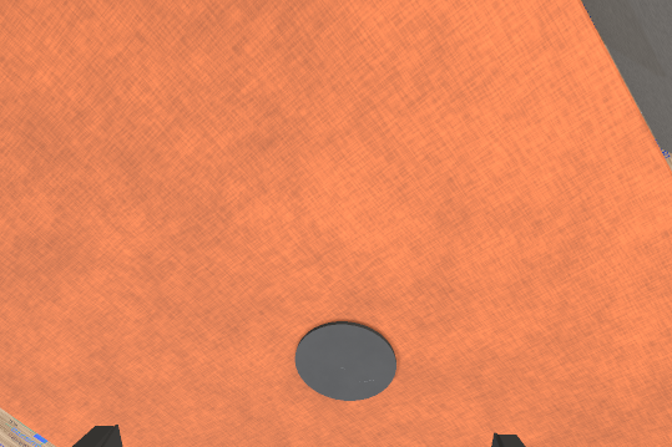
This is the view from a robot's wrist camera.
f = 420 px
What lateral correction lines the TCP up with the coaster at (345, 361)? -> 1 cm right.
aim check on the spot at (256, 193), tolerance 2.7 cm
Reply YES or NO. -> NO.
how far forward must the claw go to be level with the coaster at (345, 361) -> About 21 cm.
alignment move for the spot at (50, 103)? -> 19 cm left, 8 cm up.
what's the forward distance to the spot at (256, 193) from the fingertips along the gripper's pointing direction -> About 20 cm.
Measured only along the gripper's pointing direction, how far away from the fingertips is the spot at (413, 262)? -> About 20 cm.
